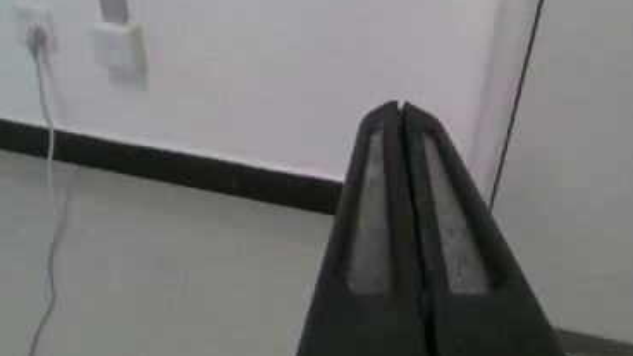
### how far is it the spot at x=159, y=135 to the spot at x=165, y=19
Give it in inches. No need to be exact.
approx 7 inches

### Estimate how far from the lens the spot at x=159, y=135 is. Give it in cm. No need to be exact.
Close to 79 centimetres.

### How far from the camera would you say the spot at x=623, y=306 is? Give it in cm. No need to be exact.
I'd estimate 52 centimetres.

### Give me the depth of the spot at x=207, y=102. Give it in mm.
Close to 740 millimetres.

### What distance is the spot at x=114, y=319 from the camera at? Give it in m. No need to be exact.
Estimated at 0.68 metres.

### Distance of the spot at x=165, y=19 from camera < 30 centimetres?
No.

